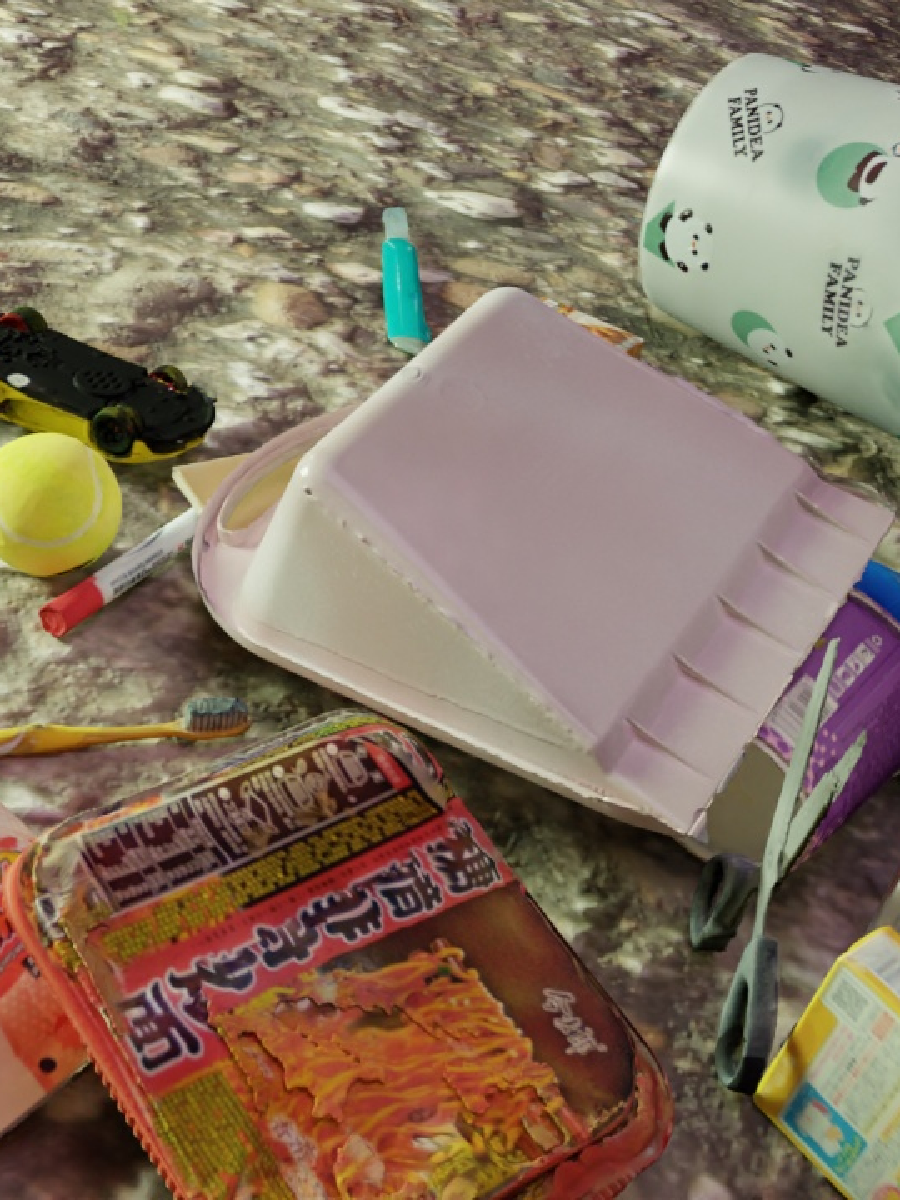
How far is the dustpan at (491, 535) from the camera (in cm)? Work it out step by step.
Edge pixels: (180, 468), (732, 779)
Physical size across the line of sight ≈ 28.3 cm
Size in the image = √((732 - 180)² + (779 - 468)²) = 634 px
Focal length ≈ 1530 px
Depth = focal length × physical size / size in the image = 1530 × 28.3 / 634 = 68.3 cm
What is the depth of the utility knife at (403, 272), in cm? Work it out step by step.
Edge pixels: (388, 208), (413, 356)
Physical size across the line of sight ≈ 10.1 cm
Size in the image = √((413 - 388)² + (356 - 208)²) = 150 px
Depth = focal length × physical size / size in the image = 1530 × 10.1 / 150 = 103.0 cm
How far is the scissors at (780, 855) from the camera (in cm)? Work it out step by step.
Edge pixels: (838, 638), (714, 1048)
Physical size across the line of sight ≈ 15.4 cm
Size in the image = √((838 - 714)² + (1048 - 638)²) = 428 px
Depth = focal length × physical size / size in the image = 1530 × 15.4 / 428 = 55.1 cm
